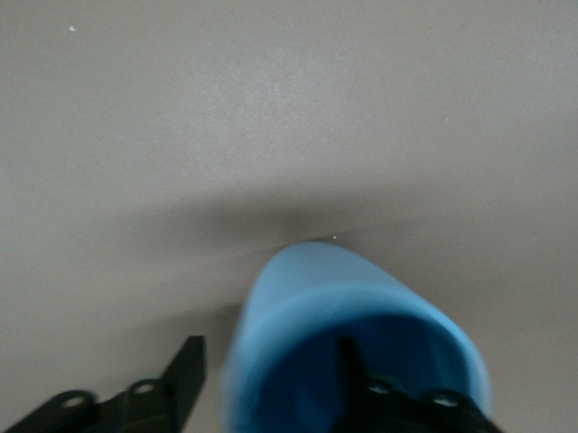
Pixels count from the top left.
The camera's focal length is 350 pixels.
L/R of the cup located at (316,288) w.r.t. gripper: Right.
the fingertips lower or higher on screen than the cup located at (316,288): Lower.
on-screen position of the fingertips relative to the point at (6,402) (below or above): Above.
